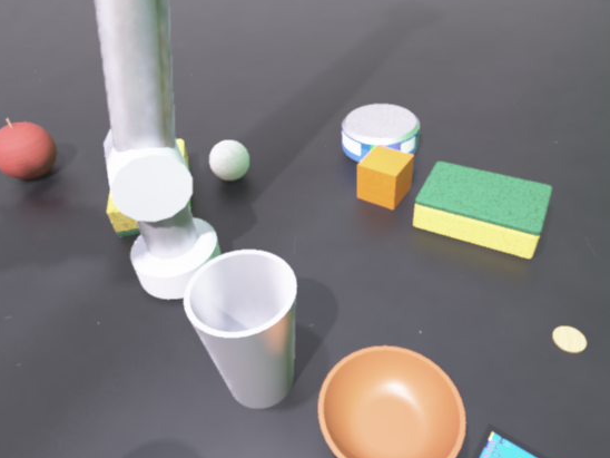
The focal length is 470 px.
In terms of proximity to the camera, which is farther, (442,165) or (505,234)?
(442,165)

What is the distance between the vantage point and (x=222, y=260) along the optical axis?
294 millimetres

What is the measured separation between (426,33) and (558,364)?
626 mm

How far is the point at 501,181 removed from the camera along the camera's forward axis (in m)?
0.432

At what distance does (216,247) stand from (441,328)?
191 millimetres

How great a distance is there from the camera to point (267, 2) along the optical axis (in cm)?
98.4

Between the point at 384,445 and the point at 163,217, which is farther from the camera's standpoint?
the point at 163,217

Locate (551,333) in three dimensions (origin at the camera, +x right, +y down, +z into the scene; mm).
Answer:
(179, 76, 348)

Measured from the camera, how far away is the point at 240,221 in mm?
466

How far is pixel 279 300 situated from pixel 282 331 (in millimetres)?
43

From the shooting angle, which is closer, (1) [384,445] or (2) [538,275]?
(1) [384,445]

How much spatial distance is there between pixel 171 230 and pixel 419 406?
0.217 m

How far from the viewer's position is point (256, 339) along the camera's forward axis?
0.256 metres

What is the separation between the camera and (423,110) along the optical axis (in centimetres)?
60.1

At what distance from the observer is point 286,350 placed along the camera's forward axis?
11.30 inches

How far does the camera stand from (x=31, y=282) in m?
0.423

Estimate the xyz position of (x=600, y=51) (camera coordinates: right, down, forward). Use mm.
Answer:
(432, -259, 692)

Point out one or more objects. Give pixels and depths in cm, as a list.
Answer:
- ball (229, 159): 48.8 cm
- can (379, 130): 50.6 cm
- cup (245, 305): 32.2 cm
- sponge (483, 207): 40.6 cm
